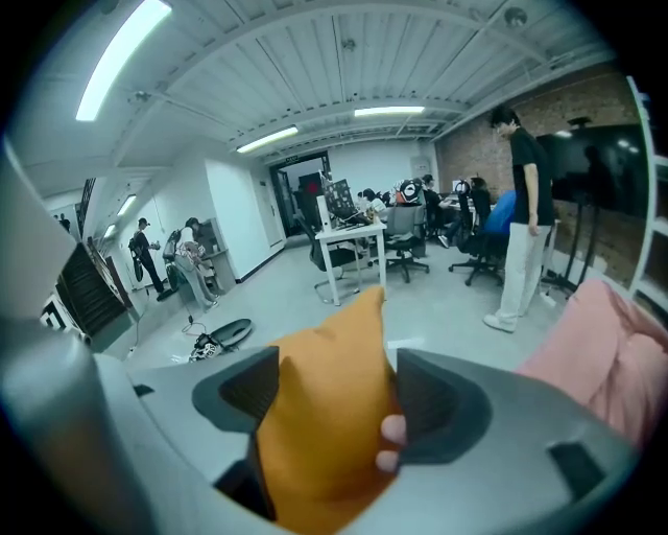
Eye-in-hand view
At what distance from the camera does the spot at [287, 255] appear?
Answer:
13.0 ft
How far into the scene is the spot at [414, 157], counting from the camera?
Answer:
11.8 ft
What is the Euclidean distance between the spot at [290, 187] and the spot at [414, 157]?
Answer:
12.7 ft
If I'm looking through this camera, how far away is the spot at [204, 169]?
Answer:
6.6 ft
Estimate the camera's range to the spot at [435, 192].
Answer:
8.0 ft
